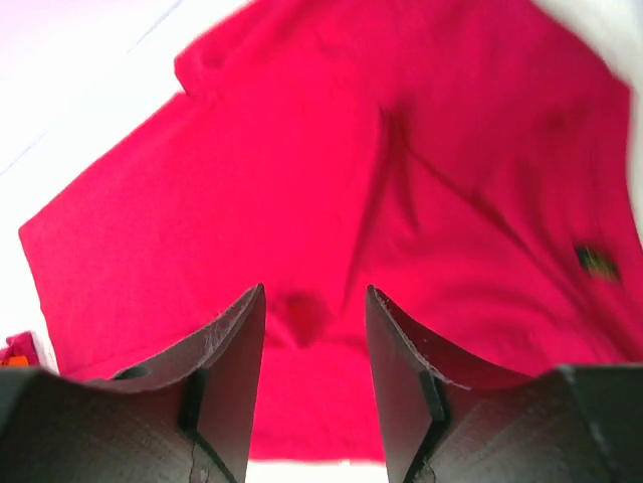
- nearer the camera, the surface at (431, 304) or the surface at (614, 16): surface at (614, 16)
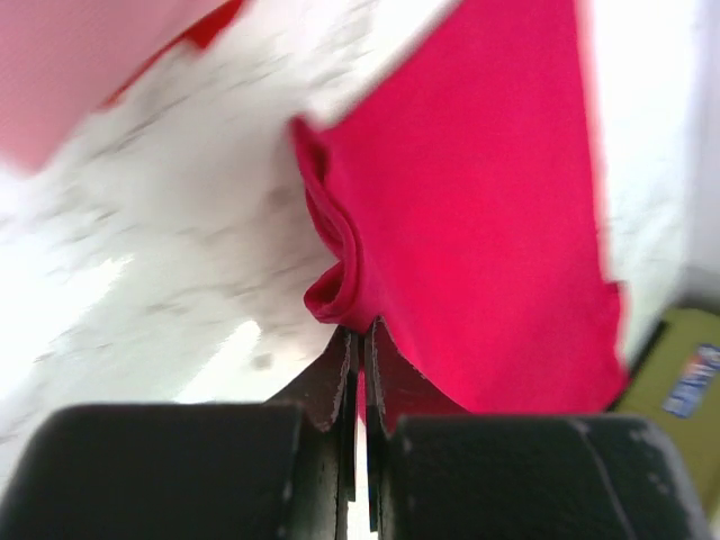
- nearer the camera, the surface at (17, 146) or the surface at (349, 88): surface at (17, 146)
